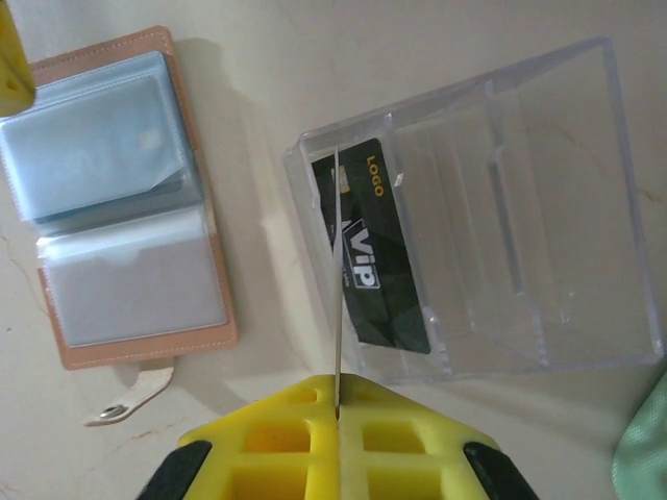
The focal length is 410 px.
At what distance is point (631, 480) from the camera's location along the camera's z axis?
185 millimetres

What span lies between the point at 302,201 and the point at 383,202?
0.186 feet

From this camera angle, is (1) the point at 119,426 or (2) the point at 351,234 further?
(1) the point at 119,426

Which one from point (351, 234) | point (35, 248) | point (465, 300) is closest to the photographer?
point (351, 234)

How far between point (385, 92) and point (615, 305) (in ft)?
0.48

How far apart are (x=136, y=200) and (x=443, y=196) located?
148mm

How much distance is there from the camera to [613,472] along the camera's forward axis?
196 millimetres

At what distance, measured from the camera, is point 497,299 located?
7.69 inches

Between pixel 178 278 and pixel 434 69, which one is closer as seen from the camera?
pixel 434 69

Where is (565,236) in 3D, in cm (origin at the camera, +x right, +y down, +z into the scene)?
(10.7, -0.6, 18.6)

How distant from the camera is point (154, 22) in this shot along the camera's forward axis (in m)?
0.20

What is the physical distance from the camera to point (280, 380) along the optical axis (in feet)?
0.71

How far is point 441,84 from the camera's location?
0.598ft

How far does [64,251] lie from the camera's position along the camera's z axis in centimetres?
21.1

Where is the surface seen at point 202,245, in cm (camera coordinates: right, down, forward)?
(-6.3, -0.2, 20.1)

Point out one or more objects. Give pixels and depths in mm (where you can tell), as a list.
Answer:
- dark credit card [380,250]: 162 mm
- clear plastic box [521,208]
- holder [115,198]: 200 mm

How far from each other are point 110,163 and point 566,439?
262 millimetres

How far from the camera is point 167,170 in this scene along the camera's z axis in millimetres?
193
